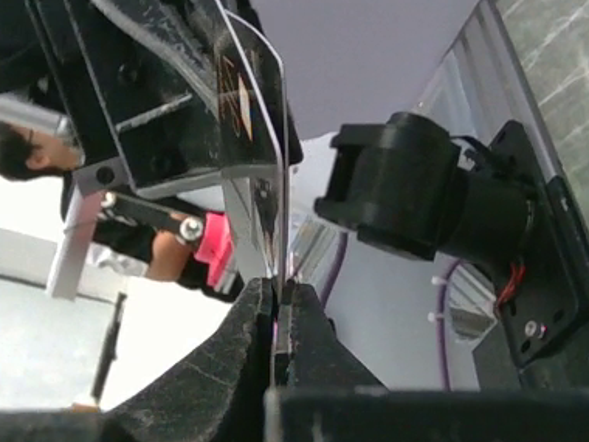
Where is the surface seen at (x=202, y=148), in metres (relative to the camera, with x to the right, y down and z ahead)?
(-0.028, -0.022, 0.203)

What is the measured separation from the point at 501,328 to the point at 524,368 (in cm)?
4.5

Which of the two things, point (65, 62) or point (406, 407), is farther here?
point (65, 62)

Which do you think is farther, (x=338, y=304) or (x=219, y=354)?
(x=338, y=304)

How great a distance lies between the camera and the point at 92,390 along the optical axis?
2.971 meters

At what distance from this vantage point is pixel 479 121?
60.6cm

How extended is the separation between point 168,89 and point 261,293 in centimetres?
10.3

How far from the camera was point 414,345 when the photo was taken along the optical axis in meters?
0.603

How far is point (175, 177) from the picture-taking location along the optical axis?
8.29 inches

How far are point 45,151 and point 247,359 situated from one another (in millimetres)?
1688

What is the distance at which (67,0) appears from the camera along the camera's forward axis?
0.208 meters

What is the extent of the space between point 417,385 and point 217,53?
1.502ft

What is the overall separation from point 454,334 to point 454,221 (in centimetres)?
13.0

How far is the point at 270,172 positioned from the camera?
16.0 cm

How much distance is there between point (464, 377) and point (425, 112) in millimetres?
318

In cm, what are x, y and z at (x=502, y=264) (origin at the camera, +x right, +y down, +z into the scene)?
(14.6, 3.0, 46.6)

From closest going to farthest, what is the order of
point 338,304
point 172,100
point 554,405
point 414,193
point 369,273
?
1. point 554,405
2. point 172,100
3. point 414,193
4. point 369,273
5. point 338,304

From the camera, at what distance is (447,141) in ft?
1.424

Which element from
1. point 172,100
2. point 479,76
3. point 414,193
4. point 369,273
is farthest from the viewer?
point 369,273

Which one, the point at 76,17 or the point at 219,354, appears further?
the point at 76,17

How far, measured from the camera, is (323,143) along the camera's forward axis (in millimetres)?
460

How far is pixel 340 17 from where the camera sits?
0.694 meters

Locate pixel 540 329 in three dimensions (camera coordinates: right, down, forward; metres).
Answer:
(0.155, 0.068, 0.421)
